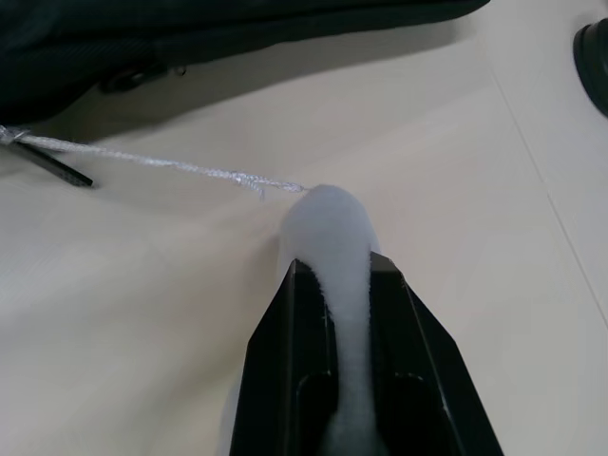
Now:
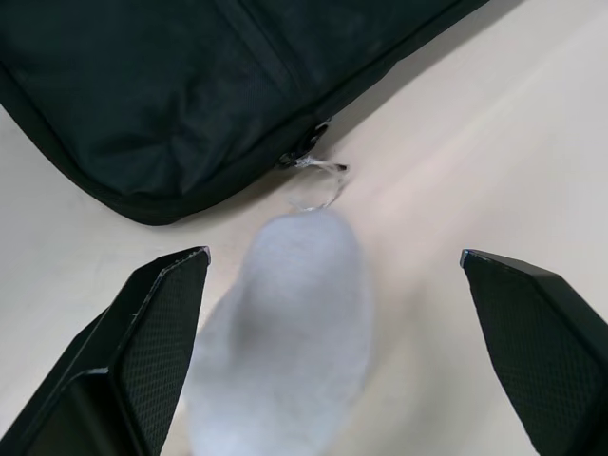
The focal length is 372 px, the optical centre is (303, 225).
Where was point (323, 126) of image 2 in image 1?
[154, 61]
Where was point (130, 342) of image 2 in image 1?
on the gripper
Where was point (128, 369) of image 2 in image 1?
on the gripper
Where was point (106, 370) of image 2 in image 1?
on the gripper
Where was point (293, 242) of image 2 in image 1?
moved
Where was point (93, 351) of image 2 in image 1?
on the gripper
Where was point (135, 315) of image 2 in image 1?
on the gripper
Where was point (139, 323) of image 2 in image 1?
on the gripper
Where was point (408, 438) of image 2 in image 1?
out of view
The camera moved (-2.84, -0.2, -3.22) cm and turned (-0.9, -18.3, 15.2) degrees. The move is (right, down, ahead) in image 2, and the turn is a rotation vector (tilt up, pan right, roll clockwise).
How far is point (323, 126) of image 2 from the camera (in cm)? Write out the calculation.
Match in image 1: (154, 61)
Lens distortion: small
Without the rotation = (154, 61) rotated by (0.9, 18.3, -15.2) degrees = (244, 95)
Parallax in x = 244 - 323 = -79 px
Pixels from centre = 244 - 303 = -59 px
Depth = (focal length · move right - pixels from centre · move ahead) / parallax = (372 · (-2.84) - (-59) · (-3.22)) / (-79) = (-1056.48 - 189.98) / (-79) = -1246.46 / (-79) = 15.8 cm
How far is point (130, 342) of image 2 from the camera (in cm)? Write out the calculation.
Match in image 1: it moves with the camera, so can't triangulate
Estimated depth ≈ 6.0 cm
